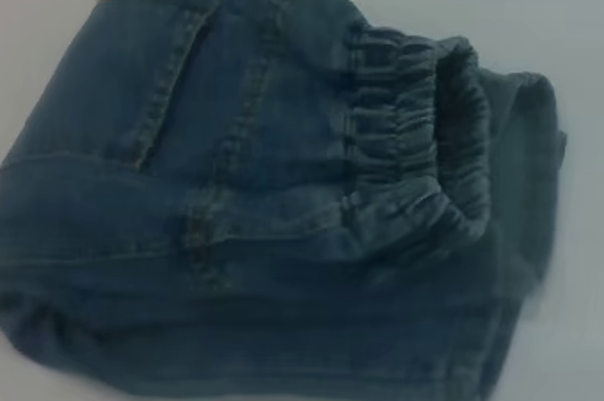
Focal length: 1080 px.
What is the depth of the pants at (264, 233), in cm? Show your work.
Physical span ≈ 18.5 cm
Edges: (200, 396), (354, 7)
Apparent span = √((354 − 200)² + (396 − 7)²) = 418 px
Distance from the camera = focal length × physical span ÷ apparent span = 1080 × 18.5 ÷ 418 = 47.8 cm
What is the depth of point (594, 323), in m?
0.507
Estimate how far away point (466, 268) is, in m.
0.457
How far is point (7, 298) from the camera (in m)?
0.450
